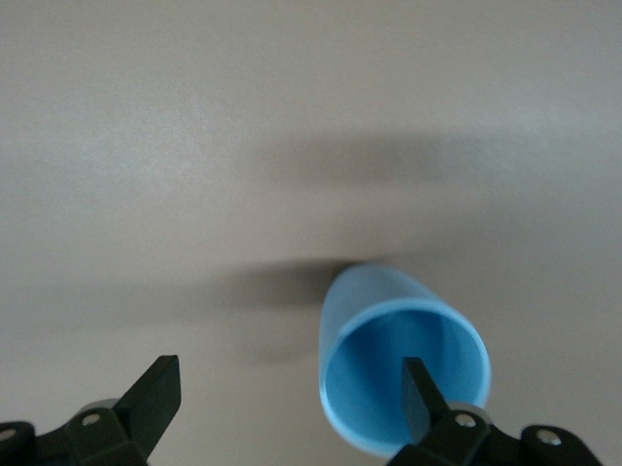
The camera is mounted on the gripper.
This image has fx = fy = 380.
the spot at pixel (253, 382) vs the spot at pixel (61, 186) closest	spot at pixel (61, 186)
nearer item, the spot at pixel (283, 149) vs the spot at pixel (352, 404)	spot at pixel (352, 404)
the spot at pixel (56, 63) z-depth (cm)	22.1
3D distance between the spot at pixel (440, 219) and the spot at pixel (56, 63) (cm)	25.9
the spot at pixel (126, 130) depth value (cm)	23.2
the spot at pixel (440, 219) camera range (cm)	25.9
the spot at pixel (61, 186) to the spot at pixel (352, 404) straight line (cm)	21.9
